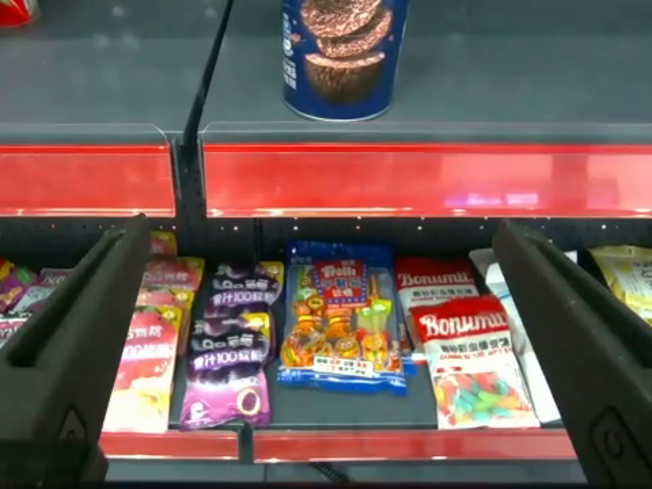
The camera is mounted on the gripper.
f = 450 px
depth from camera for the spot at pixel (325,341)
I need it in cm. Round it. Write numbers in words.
Fifty-seven centimetres.

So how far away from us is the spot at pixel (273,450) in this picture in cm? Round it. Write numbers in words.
Fifty-two centimetres.

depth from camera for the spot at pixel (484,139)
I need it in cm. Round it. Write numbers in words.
Twenty-eight centimetres.

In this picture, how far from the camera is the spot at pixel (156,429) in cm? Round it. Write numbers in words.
Forty-nine centimetres.

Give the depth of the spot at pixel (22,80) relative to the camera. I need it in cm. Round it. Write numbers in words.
Thirty-one centimetres.

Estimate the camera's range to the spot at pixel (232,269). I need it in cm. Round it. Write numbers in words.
Sixty-six centimetres.

